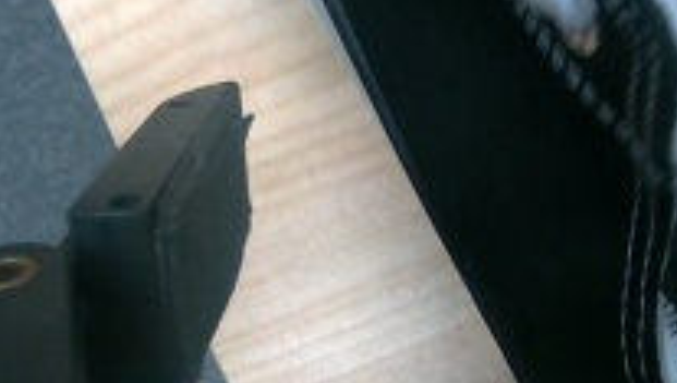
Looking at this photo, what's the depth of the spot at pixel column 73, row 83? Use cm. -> The spot at pixel column 73, row 83 appears at a camera distance of 95.4 cm.
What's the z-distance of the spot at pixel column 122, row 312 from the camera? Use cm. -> The z-distance from the camera to the spot at pixel column 122, row 312 is 7.9 cm.
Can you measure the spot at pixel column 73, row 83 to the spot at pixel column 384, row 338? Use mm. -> Going straight from the spot at pixel column 73, row 83 to the spot at pixel column 384, row 338 covers 889 mm.
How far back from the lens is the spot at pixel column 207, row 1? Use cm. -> The spot at pixel column 207, row 1 lies at roughly 15.0 cm from the camera.
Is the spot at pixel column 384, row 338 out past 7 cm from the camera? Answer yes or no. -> yes
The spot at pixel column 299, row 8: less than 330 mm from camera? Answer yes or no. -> yes
